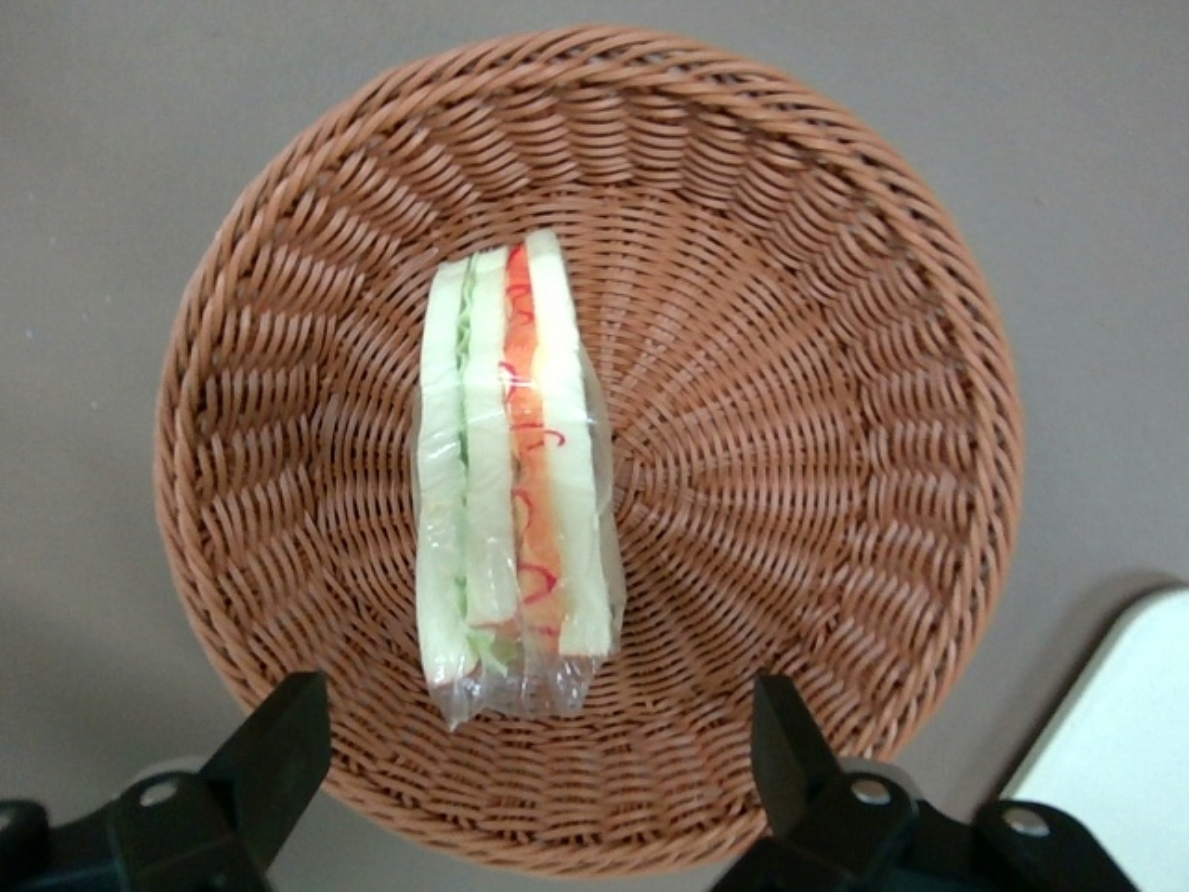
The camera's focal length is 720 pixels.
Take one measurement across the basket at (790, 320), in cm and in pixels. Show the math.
Physical span ≈ 28.9 cm
Edge pixels: (224, 677), (947, 218)
Span in the image = √((947 - 224)² + (677 - 218)²) = 856 px
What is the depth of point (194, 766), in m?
0.321
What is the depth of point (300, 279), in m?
0.249
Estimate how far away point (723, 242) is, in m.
0.269
